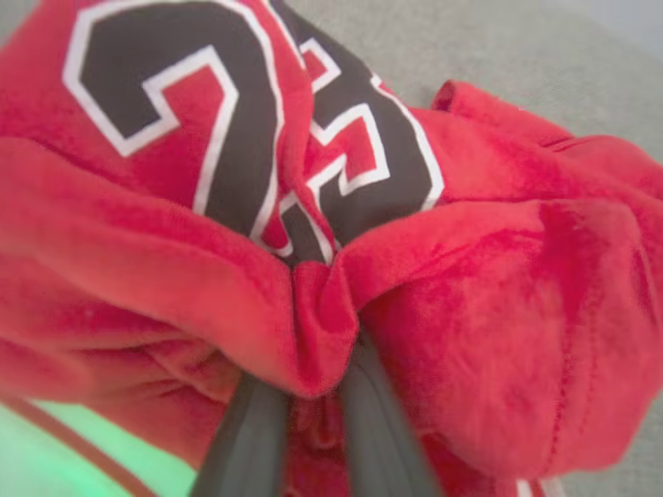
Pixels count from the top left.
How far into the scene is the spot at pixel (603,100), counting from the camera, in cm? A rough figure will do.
~19 centimetres.
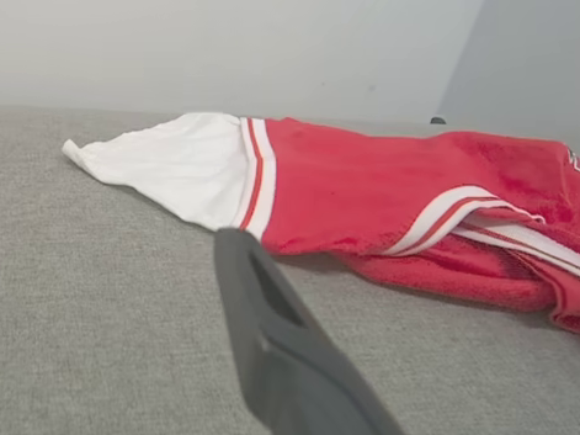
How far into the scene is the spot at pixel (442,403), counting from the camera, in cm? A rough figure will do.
~28 centimetres.
